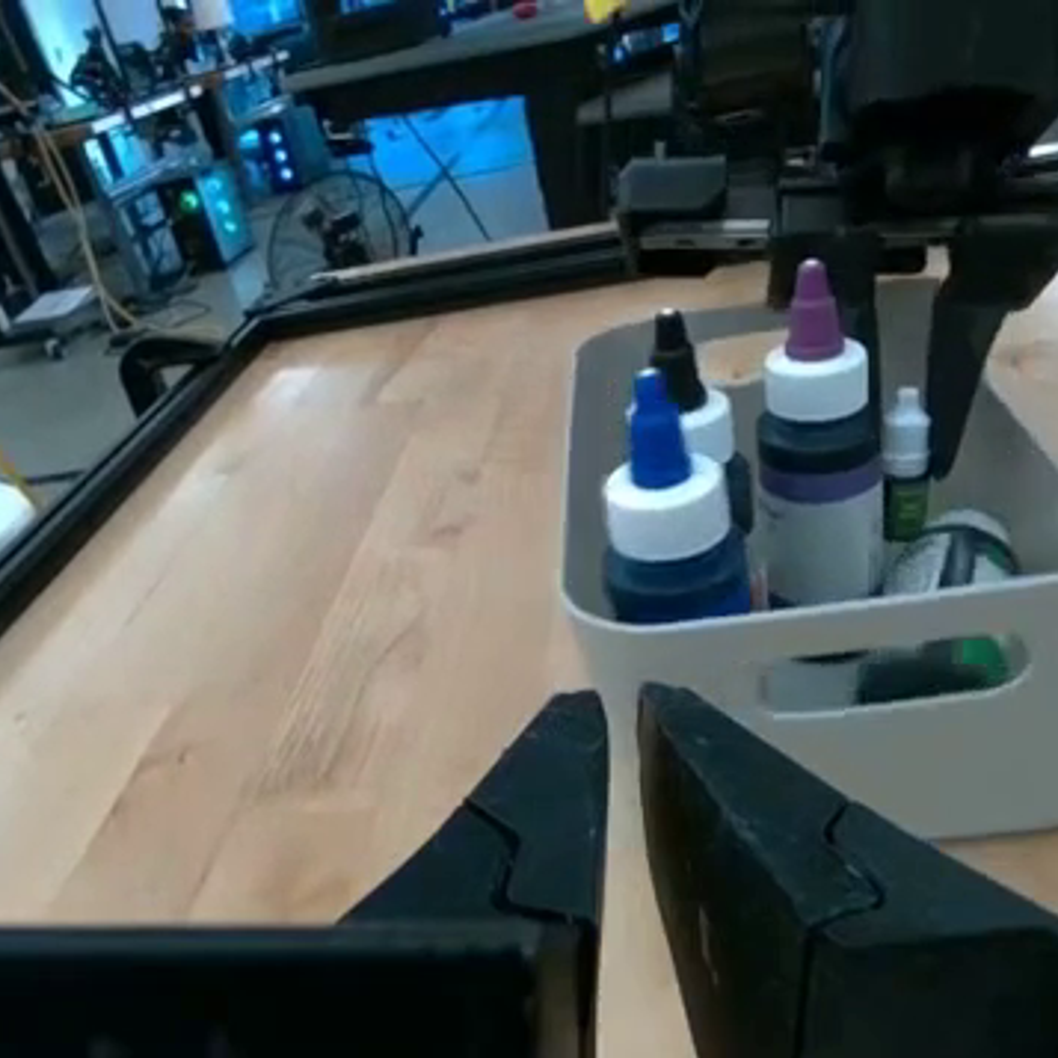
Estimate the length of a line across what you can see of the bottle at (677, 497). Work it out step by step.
Real size ~ 2.6 cm
Edges: (606, 497), (724, 497)
Apparent size = 724 - 606 = 118 px
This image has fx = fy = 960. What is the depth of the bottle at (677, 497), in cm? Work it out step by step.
Depth = focal length * real size / apparent size = 960 * 2.6 / 118 = 21.2 cm
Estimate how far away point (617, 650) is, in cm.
21.0
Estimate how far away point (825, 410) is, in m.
0.26
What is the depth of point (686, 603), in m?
0.22
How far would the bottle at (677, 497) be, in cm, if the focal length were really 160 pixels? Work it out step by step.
Depth = focal length * real size / apparent size = 160 * 2.6 / 118 = 3.5 cm
